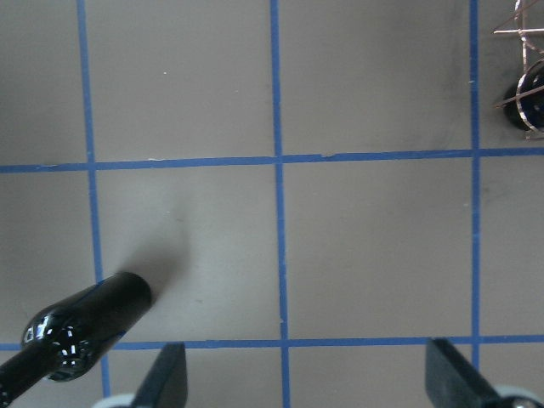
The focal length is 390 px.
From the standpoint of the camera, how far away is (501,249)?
493 mm

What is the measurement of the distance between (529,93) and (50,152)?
0.574 meters

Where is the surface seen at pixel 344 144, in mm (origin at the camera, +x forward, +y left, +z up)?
(491, -84, 72)

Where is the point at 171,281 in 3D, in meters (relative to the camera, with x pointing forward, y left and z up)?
(0.511, 0.138, -0.104)

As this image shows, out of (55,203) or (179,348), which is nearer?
(179,348)

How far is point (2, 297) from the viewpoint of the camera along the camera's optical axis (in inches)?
20.49

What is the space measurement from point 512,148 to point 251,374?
0.439 m

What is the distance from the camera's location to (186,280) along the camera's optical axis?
1.673 ft

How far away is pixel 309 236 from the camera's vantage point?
0.501 m

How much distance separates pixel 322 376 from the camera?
0.512 m

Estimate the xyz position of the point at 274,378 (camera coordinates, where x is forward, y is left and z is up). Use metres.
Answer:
(0.515, 0.003, -0.233)

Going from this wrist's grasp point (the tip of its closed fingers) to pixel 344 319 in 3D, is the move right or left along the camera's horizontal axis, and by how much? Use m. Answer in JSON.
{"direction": "right", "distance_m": 0.076}

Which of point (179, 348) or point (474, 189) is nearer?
point (179, 348)

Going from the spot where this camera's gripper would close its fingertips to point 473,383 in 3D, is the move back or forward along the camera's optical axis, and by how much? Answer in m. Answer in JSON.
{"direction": "back", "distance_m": 0.047}

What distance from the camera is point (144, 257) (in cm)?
51.0

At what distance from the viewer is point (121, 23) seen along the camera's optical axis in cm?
49.0

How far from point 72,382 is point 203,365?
18.0cm

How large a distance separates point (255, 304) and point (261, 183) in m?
0.158

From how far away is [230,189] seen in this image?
50.0 cm

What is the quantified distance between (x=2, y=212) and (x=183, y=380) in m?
0.497

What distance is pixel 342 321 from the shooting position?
50.7 cm

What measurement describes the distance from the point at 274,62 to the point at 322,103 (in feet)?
0.255

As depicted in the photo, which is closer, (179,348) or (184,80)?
(179,348)

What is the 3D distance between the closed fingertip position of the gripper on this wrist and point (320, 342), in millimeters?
374

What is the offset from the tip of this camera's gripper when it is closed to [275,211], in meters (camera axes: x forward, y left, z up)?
(0.340, 0.012, 0.048)
